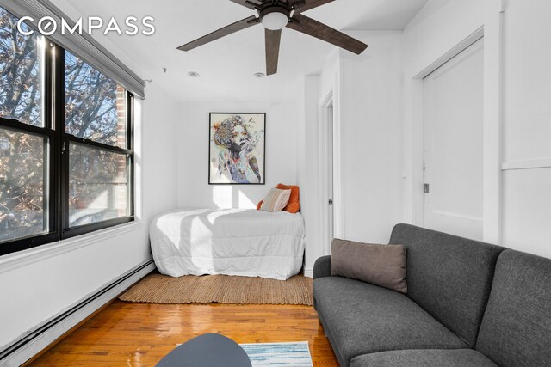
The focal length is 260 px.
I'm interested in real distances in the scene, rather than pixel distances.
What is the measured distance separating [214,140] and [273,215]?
172 centimetres

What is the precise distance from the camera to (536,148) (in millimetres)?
1188

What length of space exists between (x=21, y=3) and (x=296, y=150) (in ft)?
10.2

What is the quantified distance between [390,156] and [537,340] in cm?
160

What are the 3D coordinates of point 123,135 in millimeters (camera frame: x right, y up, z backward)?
(-1702, 540, -2902)

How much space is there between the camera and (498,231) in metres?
1.36

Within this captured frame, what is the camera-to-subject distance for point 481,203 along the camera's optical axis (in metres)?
1.62

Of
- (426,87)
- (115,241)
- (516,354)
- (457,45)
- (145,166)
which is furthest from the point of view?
(145,166)

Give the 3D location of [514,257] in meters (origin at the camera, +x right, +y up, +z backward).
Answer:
(1.02, -0.32, -1.11)

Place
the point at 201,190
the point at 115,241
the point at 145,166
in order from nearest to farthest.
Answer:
1. the point at 115,241
2. the point at 145,166
3. the point at 201,190

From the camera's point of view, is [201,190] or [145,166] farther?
[201,190]

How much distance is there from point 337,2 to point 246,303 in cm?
265

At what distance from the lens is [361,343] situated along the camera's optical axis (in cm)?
120

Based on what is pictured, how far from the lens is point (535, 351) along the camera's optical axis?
92 centimetres

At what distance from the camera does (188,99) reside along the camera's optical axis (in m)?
4.09

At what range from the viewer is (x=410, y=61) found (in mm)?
2211

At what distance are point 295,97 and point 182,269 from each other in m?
2.90

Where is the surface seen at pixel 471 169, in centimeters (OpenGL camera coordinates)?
(128, 9, -170)

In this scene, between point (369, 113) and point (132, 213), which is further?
point (132, 213)

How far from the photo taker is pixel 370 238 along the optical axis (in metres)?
2.32

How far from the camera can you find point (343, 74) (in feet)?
7.57

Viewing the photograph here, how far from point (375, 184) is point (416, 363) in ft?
4.94

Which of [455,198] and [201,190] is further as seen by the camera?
[201,190]
